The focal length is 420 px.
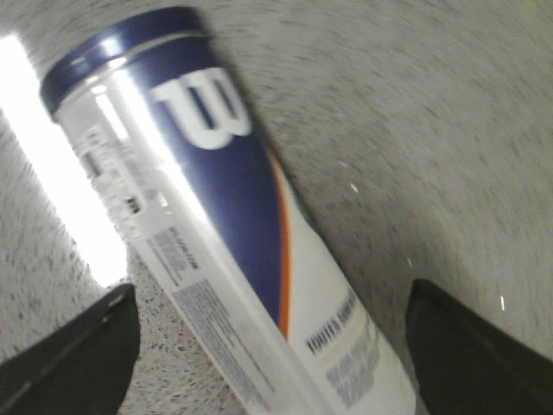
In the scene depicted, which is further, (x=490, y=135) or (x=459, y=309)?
(x=490, y=135)

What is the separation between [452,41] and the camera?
26.2 cm

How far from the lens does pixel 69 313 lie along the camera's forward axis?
8.75 inches

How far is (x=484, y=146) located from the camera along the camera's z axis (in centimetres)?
26.8

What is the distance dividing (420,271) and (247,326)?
13.3 centimetres

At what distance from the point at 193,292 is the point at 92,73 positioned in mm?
93

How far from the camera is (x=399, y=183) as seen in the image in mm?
257

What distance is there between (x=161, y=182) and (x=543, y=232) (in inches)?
9.73

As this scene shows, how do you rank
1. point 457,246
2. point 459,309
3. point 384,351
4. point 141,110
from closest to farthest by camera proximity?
point 459,309 < point 141,110 < point 384,351 < point 457,246

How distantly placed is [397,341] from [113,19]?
241mm

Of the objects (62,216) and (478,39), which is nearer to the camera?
(62,216)

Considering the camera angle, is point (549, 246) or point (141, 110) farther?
point (549, 246)

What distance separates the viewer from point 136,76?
15.6cm

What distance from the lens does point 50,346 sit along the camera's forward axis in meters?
0.08

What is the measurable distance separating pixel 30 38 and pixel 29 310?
138mm

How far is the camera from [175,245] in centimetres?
17.0

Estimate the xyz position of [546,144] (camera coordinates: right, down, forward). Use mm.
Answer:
(176, -34, 277)

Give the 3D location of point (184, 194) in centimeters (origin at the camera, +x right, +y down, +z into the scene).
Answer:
(-3.4, -0.1, 16.2)

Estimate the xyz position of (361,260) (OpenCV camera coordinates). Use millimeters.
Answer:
(52, 38, 253)

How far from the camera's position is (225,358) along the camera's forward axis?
183 millimetres

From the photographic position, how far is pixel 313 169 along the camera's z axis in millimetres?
246

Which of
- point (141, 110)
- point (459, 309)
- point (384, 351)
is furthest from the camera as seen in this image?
point (384, 351)

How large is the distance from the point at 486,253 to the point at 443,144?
0.243 feet
